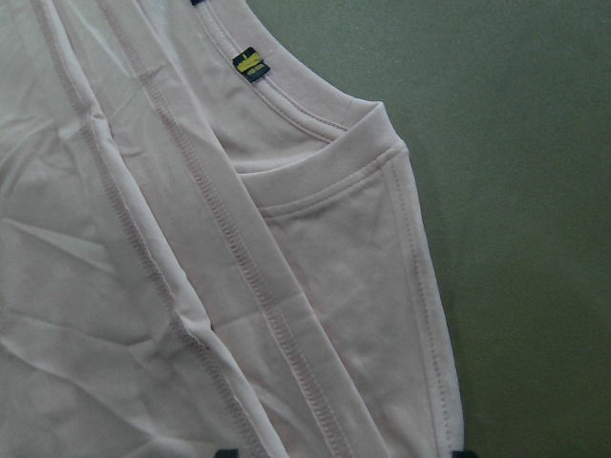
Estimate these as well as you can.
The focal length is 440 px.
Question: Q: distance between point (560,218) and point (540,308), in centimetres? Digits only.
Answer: 3.5

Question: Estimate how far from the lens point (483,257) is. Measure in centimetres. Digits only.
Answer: 17.2

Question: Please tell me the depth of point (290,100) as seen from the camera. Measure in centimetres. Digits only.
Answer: 20.1

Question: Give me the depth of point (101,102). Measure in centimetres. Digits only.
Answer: 22.1

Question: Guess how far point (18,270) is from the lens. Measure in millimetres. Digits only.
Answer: 217

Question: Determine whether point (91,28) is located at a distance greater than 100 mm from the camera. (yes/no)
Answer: Yes.

